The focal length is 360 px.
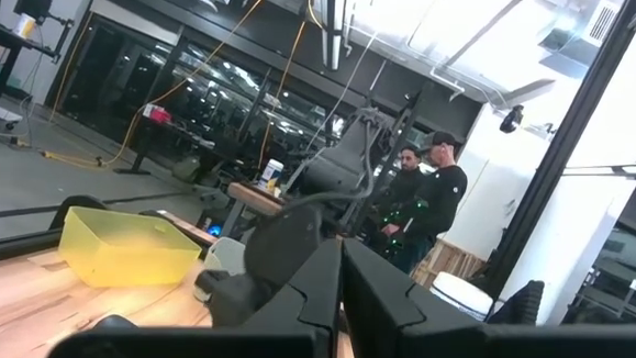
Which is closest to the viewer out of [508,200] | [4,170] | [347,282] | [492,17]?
[347,282]

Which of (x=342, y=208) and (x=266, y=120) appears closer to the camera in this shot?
(x=342, y=208)

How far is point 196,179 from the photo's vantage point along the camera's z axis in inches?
182.37

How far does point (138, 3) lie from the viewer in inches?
184.10

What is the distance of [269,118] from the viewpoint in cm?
462.3

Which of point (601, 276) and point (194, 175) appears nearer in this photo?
point (601, 276)

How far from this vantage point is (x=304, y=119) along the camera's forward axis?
4627 millimetres

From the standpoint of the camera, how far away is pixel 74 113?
15.359 feet

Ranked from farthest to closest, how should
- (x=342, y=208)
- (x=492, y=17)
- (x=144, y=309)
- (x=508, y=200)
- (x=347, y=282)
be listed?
(x=508, y=200) → (x=492, y=17) → (x=144, y=309) → (x=342, y=208) → (x=347, y=282)

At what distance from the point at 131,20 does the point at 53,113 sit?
161.9cm

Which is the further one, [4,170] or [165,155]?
[165,155]

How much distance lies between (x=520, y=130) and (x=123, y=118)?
5085 millimetres

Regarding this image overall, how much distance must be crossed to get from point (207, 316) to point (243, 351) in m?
0.574

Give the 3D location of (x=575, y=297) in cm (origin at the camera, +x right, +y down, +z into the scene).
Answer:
(254.2, 116.9, 350.0)

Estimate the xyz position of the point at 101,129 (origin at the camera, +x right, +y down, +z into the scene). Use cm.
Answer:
(-288.5, -66.6, 466.3)

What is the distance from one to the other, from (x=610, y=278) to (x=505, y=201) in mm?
1266

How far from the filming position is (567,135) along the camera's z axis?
0.732 metres

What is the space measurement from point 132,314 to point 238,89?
4.474 meters

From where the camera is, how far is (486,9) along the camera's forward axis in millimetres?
3256

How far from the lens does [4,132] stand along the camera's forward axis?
3.711 m

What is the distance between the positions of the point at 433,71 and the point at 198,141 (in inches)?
122.87

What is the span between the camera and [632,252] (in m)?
3.555

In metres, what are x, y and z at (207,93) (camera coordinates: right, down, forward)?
(-1.459, -1.116, 4.657)
